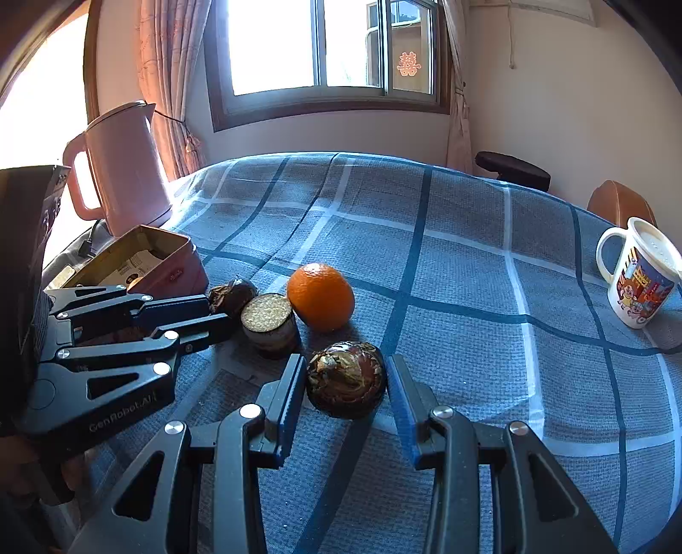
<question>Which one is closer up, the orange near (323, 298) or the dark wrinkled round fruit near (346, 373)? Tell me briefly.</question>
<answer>The dark wrinkled round fruit, by the look of it.</answer>
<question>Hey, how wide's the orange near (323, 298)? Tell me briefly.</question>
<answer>Just about 3.7cm.</answer>
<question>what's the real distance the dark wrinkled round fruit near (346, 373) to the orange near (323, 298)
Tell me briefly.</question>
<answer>About 6.0cm, straight-line.</answer>
